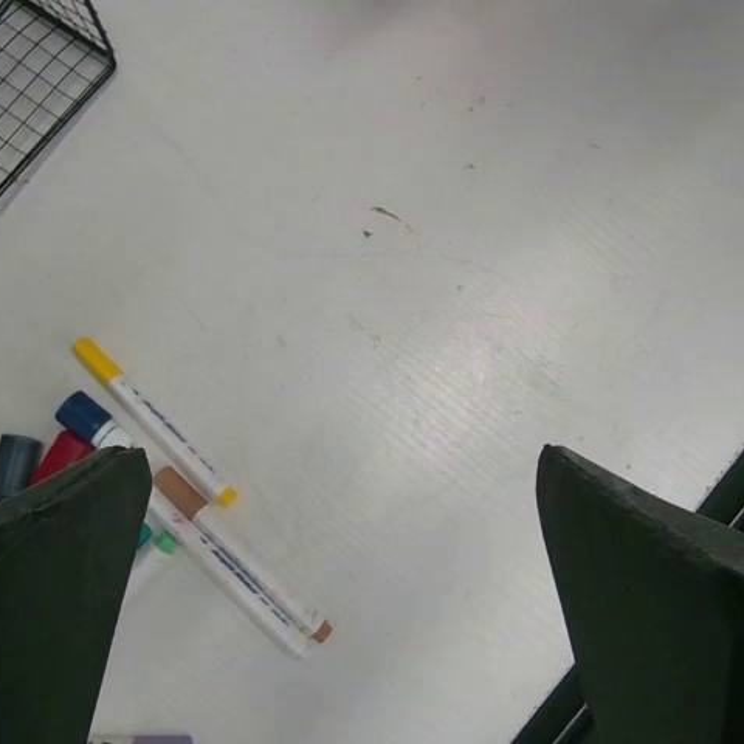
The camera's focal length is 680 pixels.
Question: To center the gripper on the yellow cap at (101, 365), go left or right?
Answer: left

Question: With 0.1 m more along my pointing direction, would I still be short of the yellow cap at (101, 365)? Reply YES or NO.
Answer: YES

